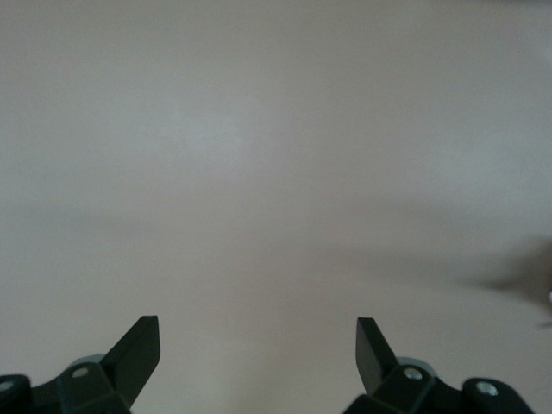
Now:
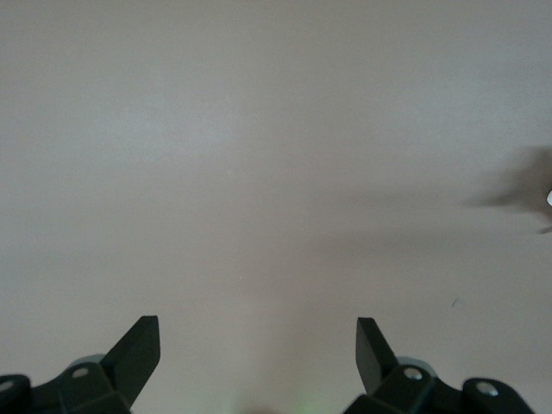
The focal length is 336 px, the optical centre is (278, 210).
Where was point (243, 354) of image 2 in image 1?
[216, 391]
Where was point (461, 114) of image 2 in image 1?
[470, 192]
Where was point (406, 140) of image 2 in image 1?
[409, 209]
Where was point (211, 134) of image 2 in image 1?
[217, 173]
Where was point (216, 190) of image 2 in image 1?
[214, 227]
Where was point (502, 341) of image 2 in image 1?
out of view
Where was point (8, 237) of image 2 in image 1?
[18, 239]
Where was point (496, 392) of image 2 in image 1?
on the gripper
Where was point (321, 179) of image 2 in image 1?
[317, 234]
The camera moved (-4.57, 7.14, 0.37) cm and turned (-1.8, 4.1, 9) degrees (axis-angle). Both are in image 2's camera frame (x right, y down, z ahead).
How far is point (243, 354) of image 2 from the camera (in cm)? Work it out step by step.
Match in image 1: (216, 391)
Lens distortion: small
With the camera's turn undone = (216, 391) rotated by (1.8, -4.1, -9) degrees = (220, 389)
Parallax in y = 389 − 354 = 35 px
Pixels from centre = 389 − 210 = 179 px
Depth = (focal length × move down − pixels from centre × move ahead) ÷ parallax = (336 × 7.14 − 179 × 0.37) ÷ 35 = (2399.04 − 66.23) ÷ 35 = 2332.81 ÷ 35 = 66.7 cm
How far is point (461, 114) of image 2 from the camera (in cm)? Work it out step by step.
Match in image 1: (470, 192)
Lens distortion: small
With the camera's turn undone = (470, 192) rotated by (1.8, -4.1, -9) degrees = (434, 155)
Parallax in y = 155 − 114 = 41 px
Pixels from centre = 155 − 210 = -55 px
Depth = (focal length × move down − pixels from centre × move ahead) ÷ parallax = (336 × 7.14 − (-55) × 0.37) ÷ 41 = (2399.04 − (-20.35)) ÷ 41 = 2419.39 ÷ 41 = 59.0 cm
